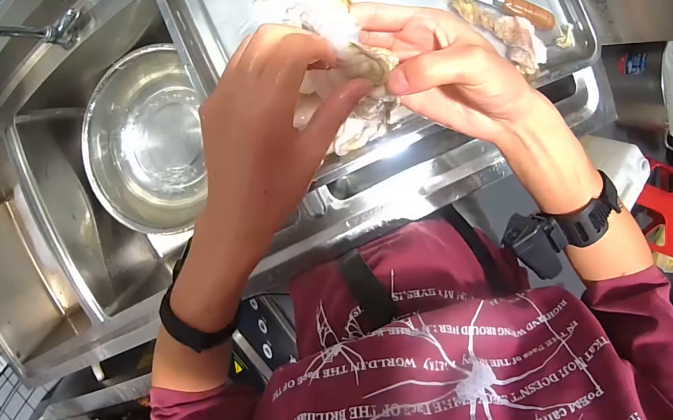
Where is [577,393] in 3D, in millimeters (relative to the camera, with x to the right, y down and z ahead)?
(177, 139, 191)

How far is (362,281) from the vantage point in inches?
15.28

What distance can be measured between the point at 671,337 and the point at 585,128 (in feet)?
1.356

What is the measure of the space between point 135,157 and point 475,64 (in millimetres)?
763

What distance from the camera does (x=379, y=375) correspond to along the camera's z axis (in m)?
0.238

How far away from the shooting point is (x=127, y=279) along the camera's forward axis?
0.650m

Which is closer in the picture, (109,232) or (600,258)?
(600,258)

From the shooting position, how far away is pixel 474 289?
367 millimetres

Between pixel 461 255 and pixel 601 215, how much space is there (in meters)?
0.190

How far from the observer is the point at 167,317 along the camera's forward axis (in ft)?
0.839

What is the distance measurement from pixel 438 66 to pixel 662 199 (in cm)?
145.5

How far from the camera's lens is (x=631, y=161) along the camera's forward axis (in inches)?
35.21

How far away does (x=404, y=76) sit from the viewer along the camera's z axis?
192 mm

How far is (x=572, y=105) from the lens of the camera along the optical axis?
0.459 meters

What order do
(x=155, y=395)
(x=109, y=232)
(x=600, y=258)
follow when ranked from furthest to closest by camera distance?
1. (x=109, y=232)
2. (x=155, y=395)
3. (x=600, y=258)

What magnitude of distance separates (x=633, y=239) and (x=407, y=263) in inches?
9.62

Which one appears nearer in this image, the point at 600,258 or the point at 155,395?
the point at 600,258

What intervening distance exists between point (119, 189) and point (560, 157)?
32.33 inches

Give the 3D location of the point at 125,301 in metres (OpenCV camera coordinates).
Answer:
(-0.419, 0.177, 0.589)

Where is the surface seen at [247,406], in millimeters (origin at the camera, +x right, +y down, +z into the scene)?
(-85, 181, 282)

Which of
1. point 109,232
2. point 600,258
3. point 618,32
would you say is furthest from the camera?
point 109,232

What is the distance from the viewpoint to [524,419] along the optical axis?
0.195 meters

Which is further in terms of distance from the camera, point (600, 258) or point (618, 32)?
point (618, 32)
